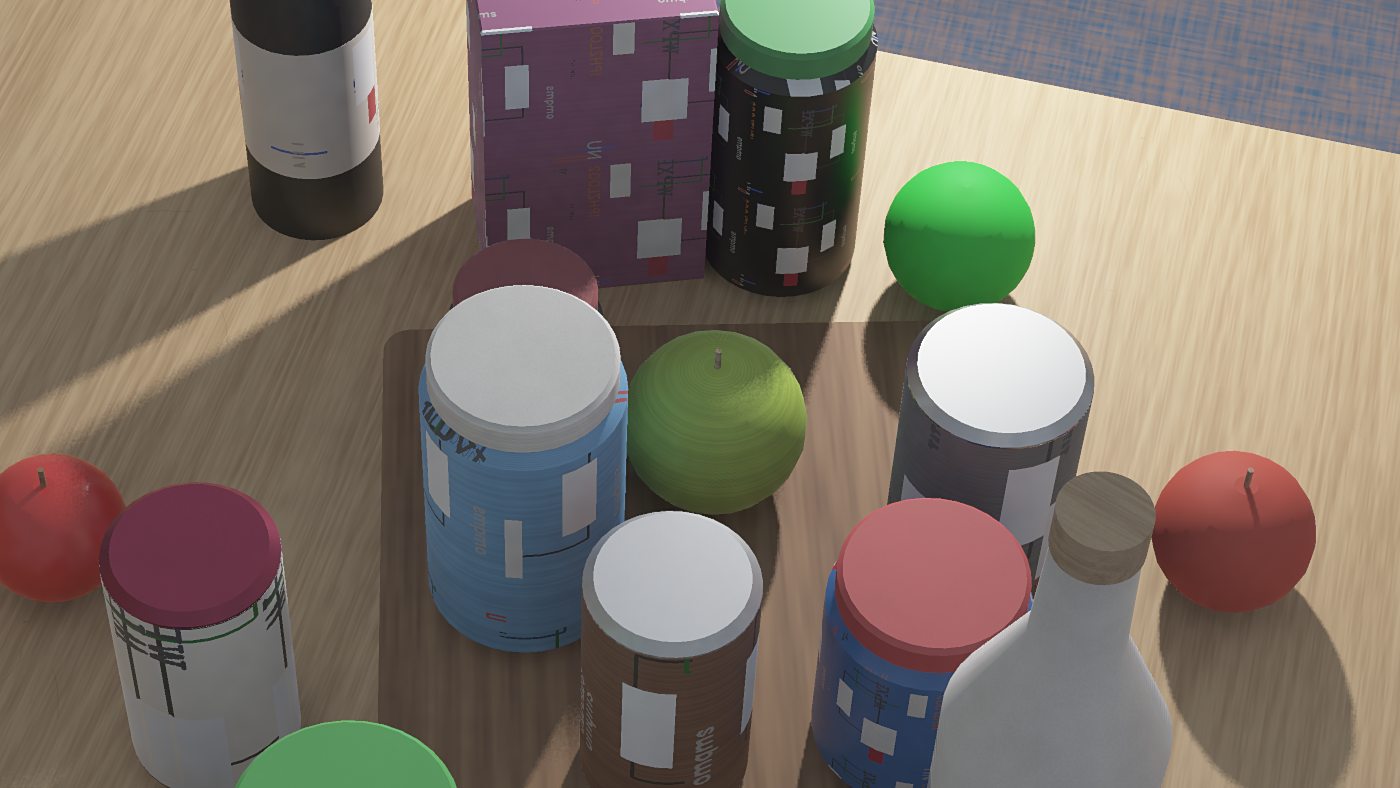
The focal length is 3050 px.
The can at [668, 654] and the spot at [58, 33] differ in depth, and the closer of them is the can at [668, 654].
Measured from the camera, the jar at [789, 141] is 4.2 feet away.
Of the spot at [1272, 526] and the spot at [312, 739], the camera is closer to the spot at [312, 739].
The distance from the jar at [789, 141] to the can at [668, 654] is 0.9 feet.
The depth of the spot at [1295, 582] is 4.1 feet.
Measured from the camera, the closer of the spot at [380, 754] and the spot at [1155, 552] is the spot at [380, 754].
